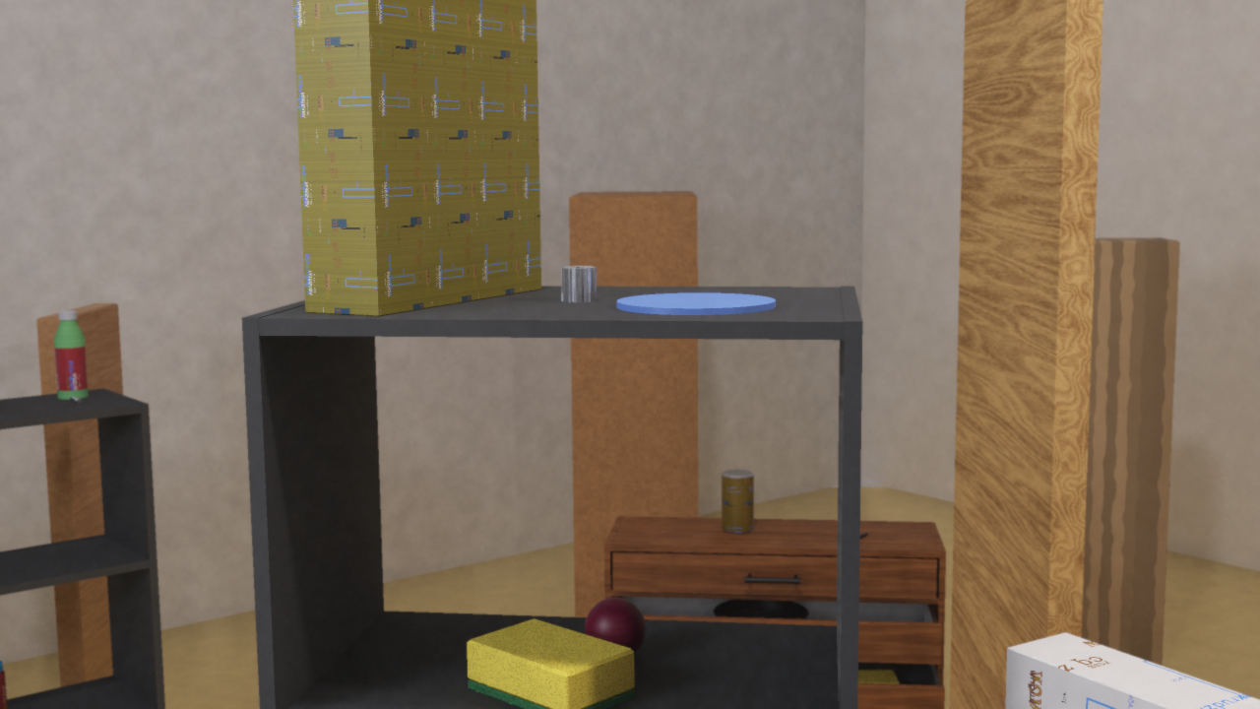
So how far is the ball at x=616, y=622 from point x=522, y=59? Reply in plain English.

Point x=522, y=59 lies at a distance from the ball at x=616, y=622 of about 39.2 centimetres.

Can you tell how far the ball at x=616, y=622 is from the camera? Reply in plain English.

By my estimate, the ball at x=616, y=622 is 98.2 centimetres from the camera.

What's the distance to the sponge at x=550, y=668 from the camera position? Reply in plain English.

In camera coordinates, the sponge at x=550, y=668 has a depth of 89.3 centimetres.

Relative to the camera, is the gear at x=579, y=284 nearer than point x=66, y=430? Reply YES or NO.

YES.

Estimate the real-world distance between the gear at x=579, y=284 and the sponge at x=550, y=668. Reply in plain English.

The distance of the gear at x=579, y=284 from the sponge at x=550, y=668 is about 24.5 centimetres.

